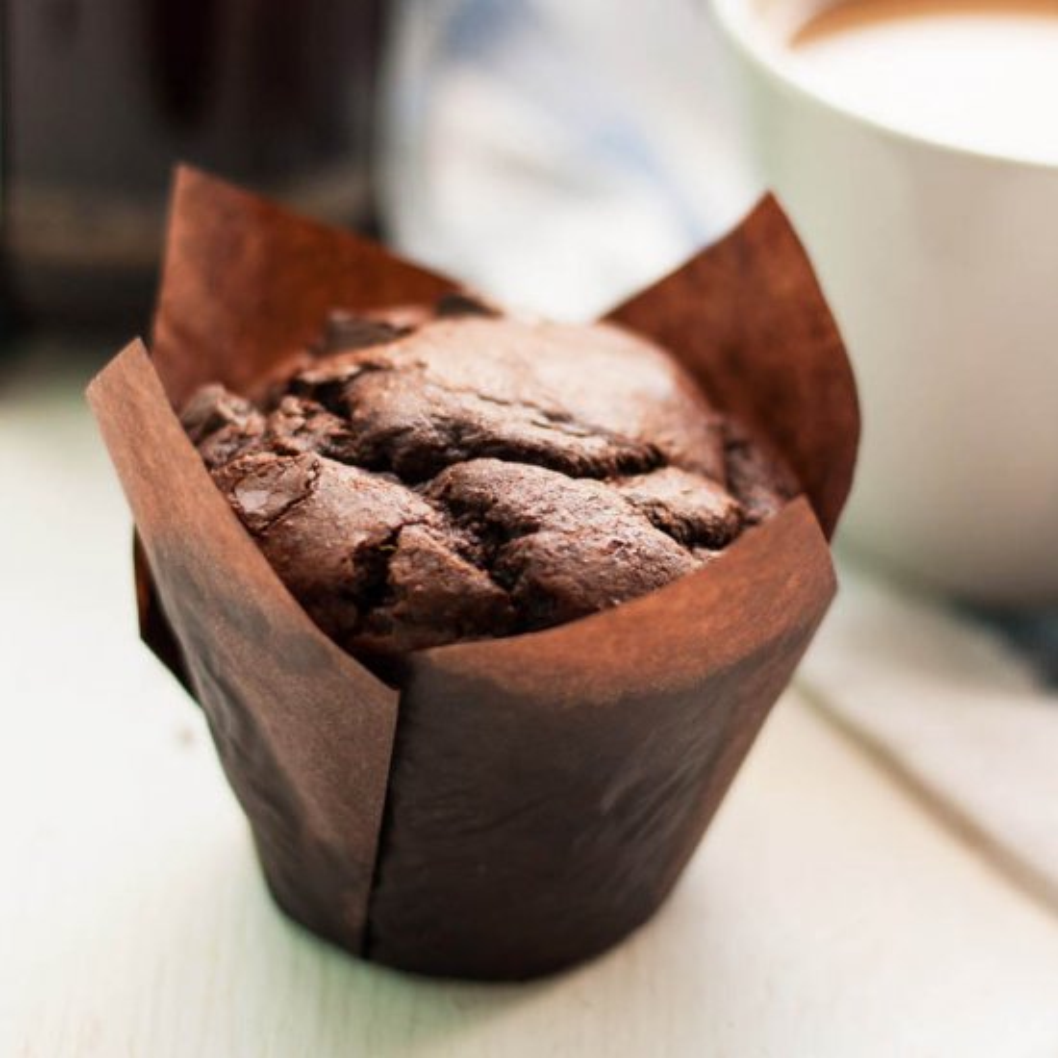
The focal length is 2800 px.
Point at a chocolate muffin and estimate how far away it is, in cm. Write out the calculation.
Location: (478, 472)
Edge pixels: (212, 472), (795, 483)
Apparent size = sqrt((795 - 212)^2 + (483 - 472)^2) = 583 px
Real size: about 7.0 cm
Depth = focal length * real size / apparent size = 2800 * 7.0 / 583 = 33.6 cm
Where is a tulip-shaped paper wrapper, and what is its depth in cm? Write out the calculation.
Location: (501, 724)
Edge pixels: (183, 170), (656, 903)
Apparent size = sqrt((656 - 183)^2 + (903 - 170)^2) = 872 px
Real size: about 10.5 cm
Depth = focal length * real size / apparent size = 2800 * 10.5 / 872 = 33.7 cm
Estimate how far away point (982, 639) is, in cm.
43.0
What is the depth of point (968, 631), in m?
0.432
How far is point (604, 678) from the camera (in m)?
0.314
